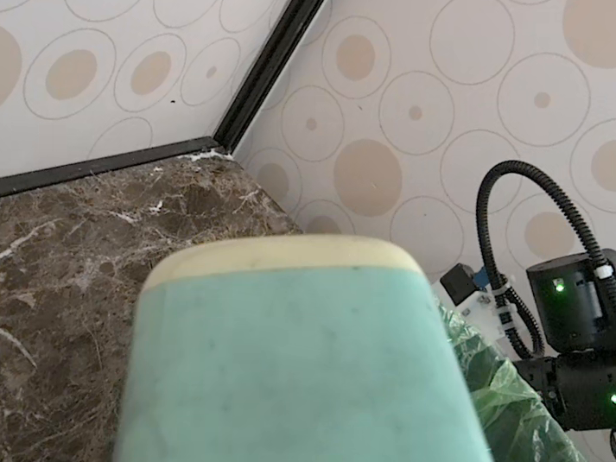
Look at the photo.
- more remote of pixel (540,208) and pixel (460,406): pixel (540,208)
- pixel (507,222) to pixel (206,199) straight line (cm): 38.8
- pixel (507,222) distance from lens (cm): 75.0
